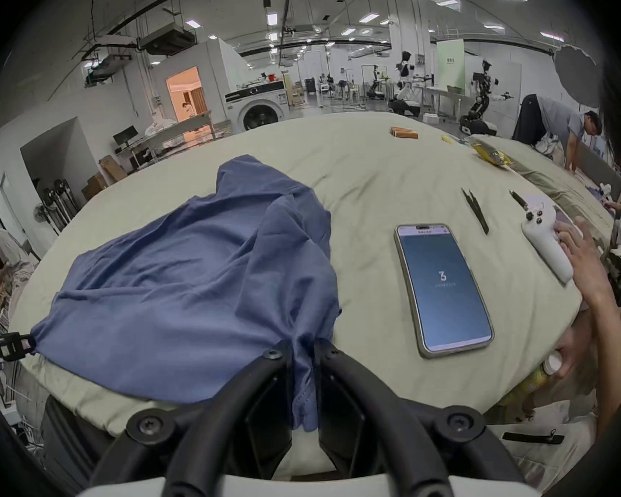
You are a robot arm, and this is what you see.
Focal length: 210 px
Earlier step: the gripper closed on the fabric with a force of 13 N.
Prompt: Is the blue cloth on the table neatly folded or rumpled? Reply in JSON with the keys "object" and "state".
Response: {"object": "blue cloth", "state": "rumpled"}

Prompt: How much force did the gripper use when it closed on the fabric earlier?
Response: The gripper closed on the fabric with a force of 13 N.

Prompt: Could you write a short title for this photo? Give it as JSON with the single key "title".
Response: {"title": "Robot Gripper at Work in a Busy Lab"}

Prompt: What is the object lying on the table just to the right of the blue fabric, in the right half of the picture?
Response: A smartphone

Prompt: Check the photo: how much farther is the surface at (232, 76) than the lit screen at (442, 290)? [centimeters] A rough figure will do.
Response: 468cm

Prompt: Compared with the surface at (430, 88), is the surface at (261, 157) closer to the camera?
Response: yes

